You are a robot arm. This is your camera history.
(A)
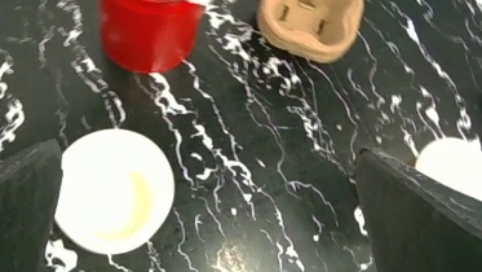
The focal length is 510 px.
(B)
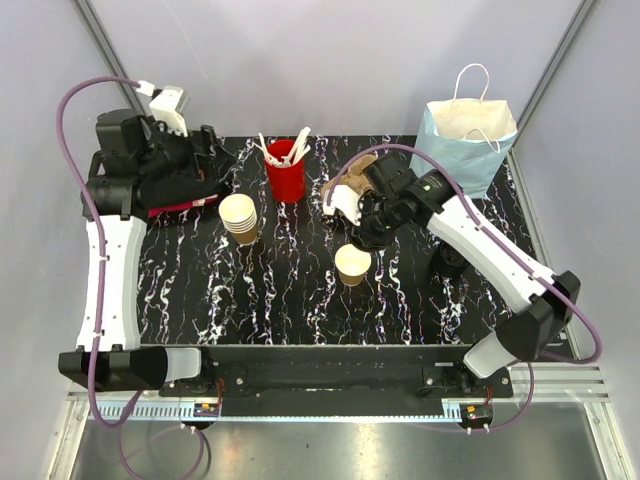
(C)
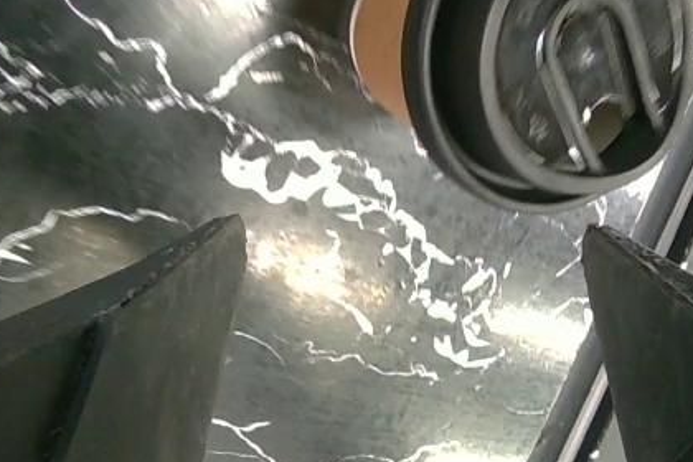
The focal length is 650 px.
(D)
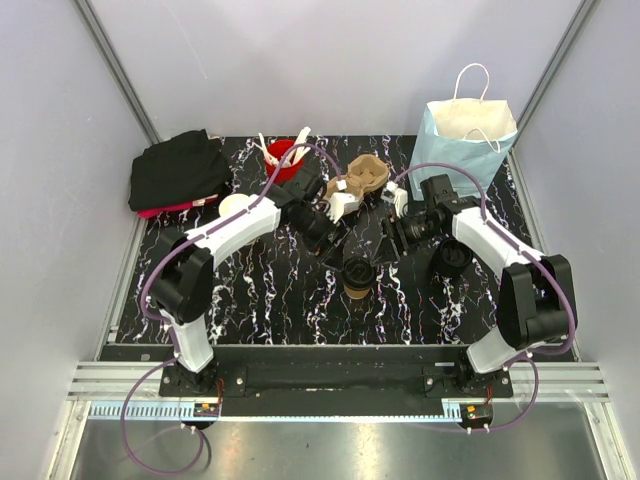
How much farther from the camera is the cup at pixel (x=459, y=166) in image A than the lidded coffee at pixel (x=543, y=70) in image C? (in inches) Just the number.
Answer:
12.5
